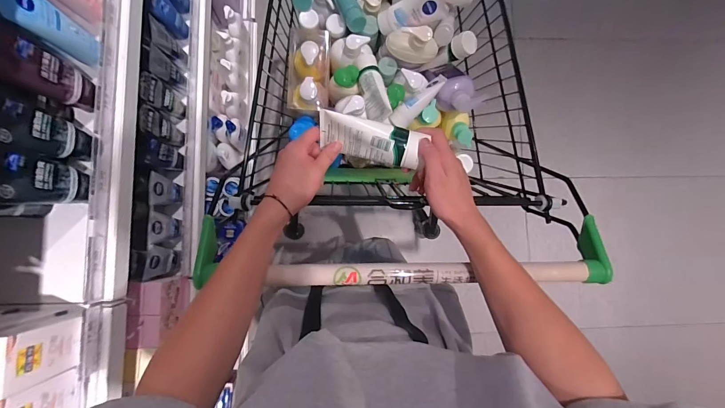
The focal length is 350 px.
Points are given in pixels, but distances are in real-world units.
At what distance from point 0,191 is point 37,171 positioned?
48 mm

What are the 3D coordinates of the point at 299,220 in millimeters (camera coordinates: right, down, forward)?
(-232, 62, 1295)

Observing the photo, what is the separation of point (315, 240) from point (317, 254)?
51 mm

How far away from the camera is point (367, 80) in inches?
27.80

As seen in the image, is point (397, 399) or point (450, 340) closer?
point (397, 399)

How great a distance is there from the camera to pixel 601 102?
72.87 inches

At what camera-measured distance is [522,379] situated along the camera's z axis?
286mm

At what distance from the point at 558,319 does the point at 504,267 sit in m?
0.07

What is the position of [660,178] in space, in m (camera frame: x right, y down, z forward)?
(1.423, -0.124, 1.671)

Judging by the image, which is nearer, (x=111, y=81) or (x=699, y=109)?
(x=111, y=81)

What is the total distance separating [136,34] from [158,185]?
303mm

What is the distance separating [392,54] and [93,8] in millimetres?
513

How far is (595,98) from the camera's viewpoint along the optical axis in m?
1.87

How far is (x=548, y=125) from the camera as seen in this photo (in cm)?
155.7

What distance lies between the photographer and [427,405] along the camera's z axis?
28.6 cm

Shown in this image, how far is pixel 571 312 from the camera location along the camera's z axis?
4.191 ft

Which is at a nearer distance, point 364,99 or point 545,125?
point 364,99

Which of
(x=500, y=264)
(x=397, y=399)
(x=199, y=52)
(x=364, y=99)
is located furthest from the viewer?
(x=199, y=52)

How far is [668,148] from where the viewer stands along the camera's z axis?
1641 mm

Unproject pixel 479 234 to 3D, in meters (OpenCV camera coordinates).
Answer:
(0.136, 0.035, 0.408)

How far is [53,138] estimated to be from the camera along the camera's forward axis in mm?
486

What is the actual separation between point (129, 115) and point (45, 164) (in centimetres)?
15.9

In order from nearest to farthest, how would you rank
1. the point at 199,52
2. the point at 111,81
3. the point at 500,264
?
the point at 500,264 < the point at 111,81 < the point at 199,52
